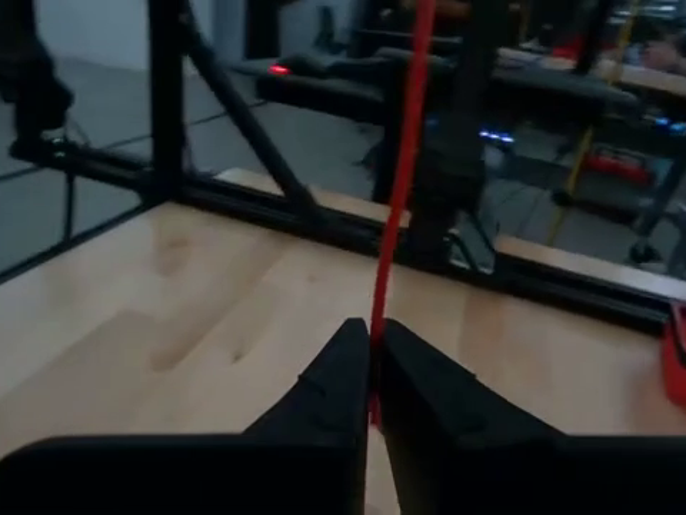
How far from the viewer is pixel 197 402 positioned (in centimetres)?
33.3

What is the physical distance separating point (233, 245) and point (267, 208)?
0.309 feet

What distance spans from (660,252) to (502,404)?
3.043m

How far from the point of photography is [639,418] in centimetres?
39.4

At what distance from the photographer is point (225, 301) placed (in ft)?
1.468

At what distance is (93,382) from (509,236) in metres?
0.566

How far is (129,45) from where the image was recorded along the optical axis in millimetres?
4488

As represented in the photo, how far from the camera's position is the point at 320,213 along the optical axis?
587mm

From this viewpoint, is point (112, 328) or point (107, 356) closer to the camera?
point (107, 356)

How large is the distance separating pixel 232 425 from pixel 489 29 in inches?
17.07

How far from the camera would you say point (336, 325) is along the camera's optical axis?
443 millimetres

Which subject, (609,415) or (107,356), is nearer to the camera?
(107,356)

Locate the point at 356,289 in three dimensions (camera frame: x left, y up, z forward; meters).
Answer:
(-0.014, -0.035, 0.502)

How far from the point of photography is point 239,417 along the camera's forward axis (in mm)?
329

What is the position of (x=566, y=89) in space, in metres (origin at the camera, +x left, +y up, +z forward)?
(-0.397, 0.298, 0.831)

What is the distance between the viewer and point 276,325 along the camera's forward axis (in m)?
0.429

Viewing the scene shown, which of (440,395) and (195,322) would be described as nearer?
(440,395)

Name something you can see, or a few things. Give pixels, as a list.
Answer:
- single red strand (376, 322)
